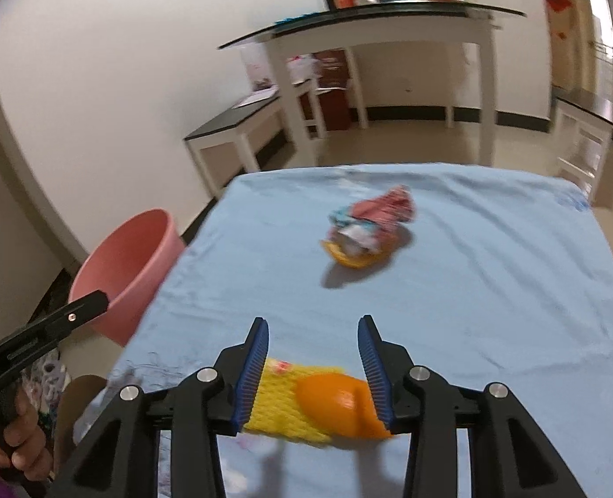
Is pixel (259, 460) more remote from the camera than pixel (220, 77)? Return a boolean.

false

What depth would a depth sensor at the camera report for pixel (332, 115)?

1.73 meters

What's the distance from my viewpoint to pixel (214, 44)?

1.09 meters

